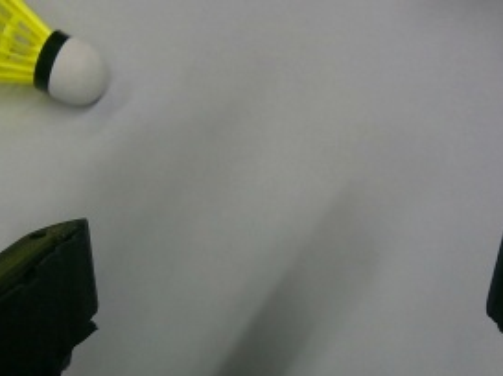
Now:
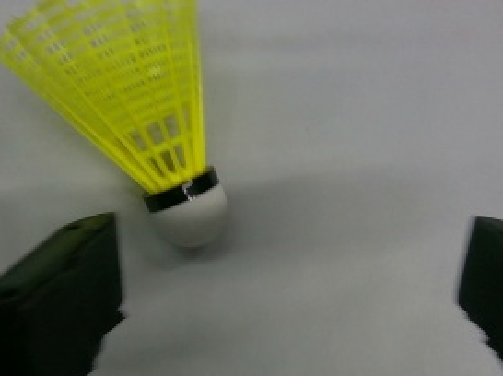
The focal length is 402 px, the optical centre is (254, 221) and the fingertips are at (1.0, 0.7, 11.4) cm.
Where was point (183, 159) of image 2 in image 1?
[31, 30]
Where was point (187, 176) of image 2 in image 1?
[43, 41]
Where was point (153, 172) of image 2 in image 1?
[21, 55]
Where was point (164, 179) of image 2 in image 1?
[32, 55]
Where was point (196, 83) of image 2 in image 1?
out of view
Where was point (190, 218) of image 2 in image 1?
[75, 74]
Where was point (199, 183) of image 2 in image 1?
[55, 38]
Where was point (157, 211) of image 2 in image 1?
[47, 82]
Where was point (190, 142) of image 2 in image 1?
[24, 15]
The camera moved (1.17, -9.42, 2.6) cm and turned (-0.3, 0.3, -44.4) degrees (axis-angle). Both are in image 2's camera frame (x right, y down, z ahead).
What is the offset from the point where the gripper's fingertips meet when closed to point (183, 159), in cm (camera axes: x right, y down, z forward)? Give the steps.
In image 1: (31, 30)
Lens distortion: small
Without the rotation = (31, 30) rotated by (0.3, -0.3, 44.4) degrees = (227, -76)
Shift in y = -76 - 159 = -235 px
Pixels from centre = -76 - 221 = -297 px
Depth = (focal length * move down - pixels from centre * move ahead) / shift = (402 * (-9.42) - (-297) * 2.6) / (-235) = (-3786.84 - (-772.2)) / (-235) = -3014.64 / (-235) = 12.8 cm
Right of the camera = (x - centre x) * depth / focal length = (183 - 254) * 12.8 / 402 = -2.3 cm
Down from the camera = (y - centre y) * depth / focal length = (159 - 221) * 12.8 / 402 = -2.0 cm
Offset = (right, down, depth) - fingertips = (-2.3, -2.0, 12.8) - (1.0, 0.7, 11.4) = (-3.3, -2.7, 1.4) cm
Between the fingers? no
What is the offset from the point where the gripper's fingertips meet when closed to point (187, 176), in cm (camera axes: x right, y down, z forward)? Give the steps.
In image 1: (43, 41)
Lens distortion: small
Without the rotation = (43, 41) rotated by (0.3, -0.3, 44.4) degrees = (228, -59)
Shift in y = -59 - 176 = -235 px
Pixels from centre = -59 - 221 = -280 px
Depth = (focal length * move down - pixels from centre * move ahead) / shift = (402 * (-9.42) - (-280) * 2.6) / (-235) = (-3786.84 - (-728)) / (-235) = -3058.84 / (-235) = 13.0 cm
Right of the camera = (x - centre x) * depth / focal length = (187 - 254) * 13.0 / 402 = -2.2 cm
Down from the camera = (y - centre y) * depth / focal length = (176 - 221) * 13.0 / 402 = -1.5 cm
Offset = (right, down, depth) - fingertips = (-2.2, -1.5, 13.0) - (1.0, 0.7, 11.4) = (-3.2, -2.2, 1.6) cm
Between the fingers? no
